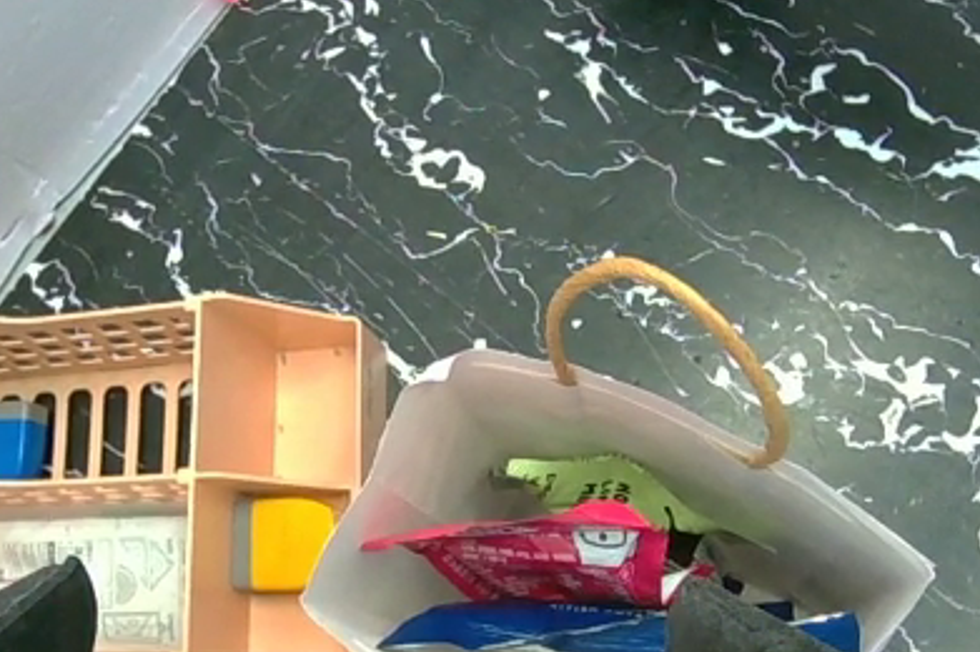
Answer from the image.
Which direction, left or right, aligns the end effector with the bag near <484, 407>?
right
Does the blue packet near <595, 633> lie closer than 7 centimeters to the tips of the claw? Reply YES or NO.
NO
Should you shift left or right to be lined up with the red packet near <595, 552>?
right
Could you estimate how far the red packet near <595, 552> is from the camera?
approx. 29.7 centimeters
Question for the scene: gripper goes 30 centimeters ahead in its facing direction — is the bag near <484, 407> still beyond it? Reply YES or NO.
NO
